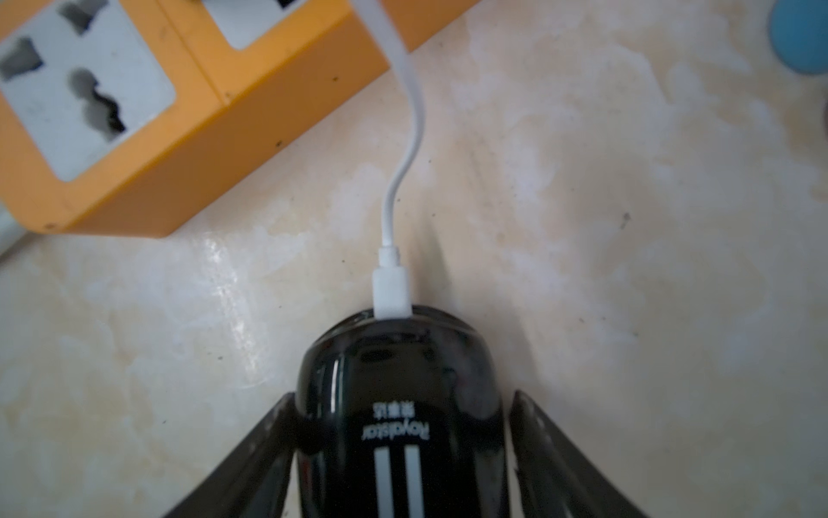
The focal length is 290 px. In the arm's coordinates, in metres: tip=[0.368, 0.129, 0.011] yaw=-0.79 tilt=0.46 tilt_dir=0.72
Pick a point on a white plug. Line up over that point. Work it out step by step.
White plug: pixel (392, 291)
Where the gripper would land: (406, 413)
Gap right in the picture ≈ -0.004 m
Gap up in the picture ≈ 0.040 m
Picture right, in the arm's axes = (cos(yaw), sin(yaw)) = (cos(-0.79), sin(-0.79)) = (0.704, -0.710)
Picture up, in the arm's axes = (-sin(yaw), cos(yaw)) = (0.710, 0.704)
Move = gap right × picture right + gap up × picture up = -0.004 × (0.704, -0.710) + 0.040 × (0.710, 0.704) = (0.026, 0.031) m
Target = tip + move = (0.368, 0.129) + (0.026, 0.031) = (0.394, 0.160) m
Length of the move = √(0.026² + 0.031²) = 0.040 m
Lined up to begin with (within 0.02 m)? 0.040 ≥ 0.02, so no
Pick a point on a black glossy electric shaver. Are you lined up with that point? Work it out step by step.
Black glossy electric shaver: pixel (399, 403)
Where the gripper would land: (406, 413)
Gap right in the picture ≈ -0.002 m
Gap up in the picture ≈ 0.015 m
Picture right, in the arm's axes = (cos(yaw), sin(yaw)) = (cos(-0.79), sin(-0.79)) = (0.704, -0.710)
Picture up, in the arm's axes = (-sin(yaw), cos(yaw)) = (0.710, 0.704)
Move = gap right × picture right + gap up × picture up = -0.002 × (0.704, -0.710) + 0.015 × (0.710, 0.704) = (0.009, 0.012) m
Target = tip + move = (0.368, 0.129) + (0.009, 0.012) = (0.377, 0.141) m
Length of the move = √(0.009² + 0.012²) = 0.015 m
Lined up (within 0.02 m)? 0.015 < 0.02, so yes
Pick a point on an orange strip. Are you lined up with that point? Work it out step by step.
Orange strip: pixel (138, 138)
Where the gripper would land: (406, 413)
Gap right in the picture ≈ -0.064 m
Gap up in the picture ≈ 0.075 m
Picture right, in the arm's axes = (cos(yaw), sin(yaw)) = (cos(-0.79), sin(-0.79)) = (0.704, -0.710)
Picture up, in the arm's axes = (-sin(yaw), cos(yaw)) = (0.710, 0.704)
Move = gap right × picture right + gap up × picture up = -0.064 × (0.704, -0.710) + 0.075 × (0.710, 0.704) = (0.008, 0.098) m
Target = tip + move = (0.368, 0.129) + (0.008, 0.098) = (0.376, 0.227) m
Length of the move = √(0.008² + 0.098²) = 0.098 m
Lined up (within 0.02 m)? 0.098 ≥ 0.02, so no
